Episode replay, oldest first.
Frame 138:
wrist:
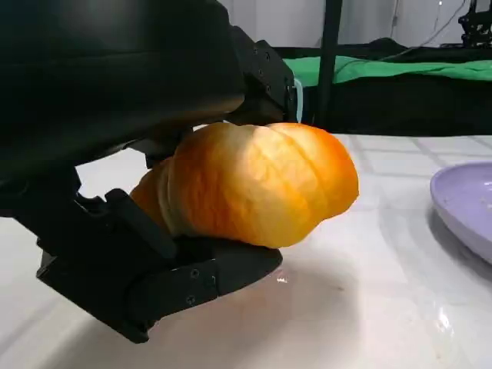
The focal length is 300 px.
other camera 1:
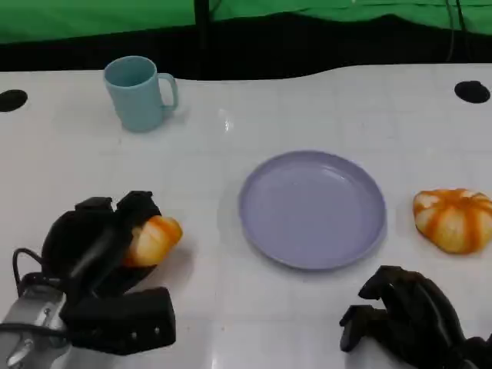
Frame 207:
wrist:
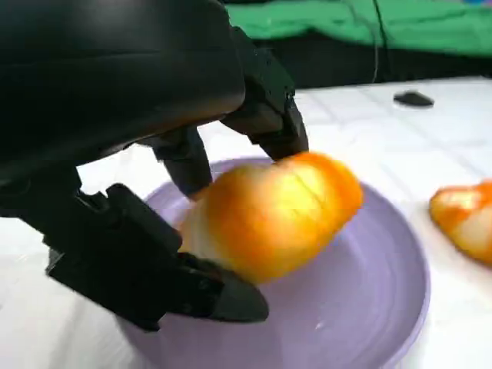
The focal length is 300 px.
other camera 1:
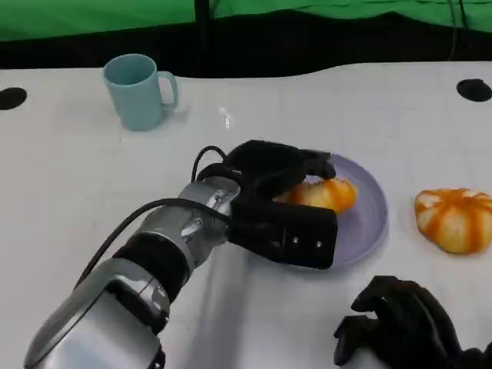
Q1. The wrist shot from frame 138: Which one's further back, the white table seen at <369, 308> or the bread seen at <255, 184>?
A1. white table

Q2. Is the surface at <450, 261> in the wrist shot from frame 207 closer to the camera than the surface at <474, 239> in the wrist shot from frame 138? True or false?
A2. False

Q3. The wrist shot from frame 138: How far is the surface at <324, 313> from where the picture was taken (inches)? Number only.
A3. 5.9

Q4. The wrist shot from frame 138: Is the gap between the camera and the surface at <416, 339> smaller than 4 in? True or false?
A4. False

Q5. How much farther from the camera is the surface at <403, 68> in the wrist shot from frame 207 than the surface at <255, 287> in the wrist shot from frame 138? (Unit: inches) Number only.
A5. 13.1

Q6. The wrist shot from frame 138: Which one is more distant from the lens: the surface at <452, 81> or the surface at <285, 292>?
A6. surface at <452, 81>

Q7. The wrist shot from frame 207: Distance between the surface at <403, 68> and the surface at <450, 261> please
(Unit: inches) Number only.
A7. 15.7

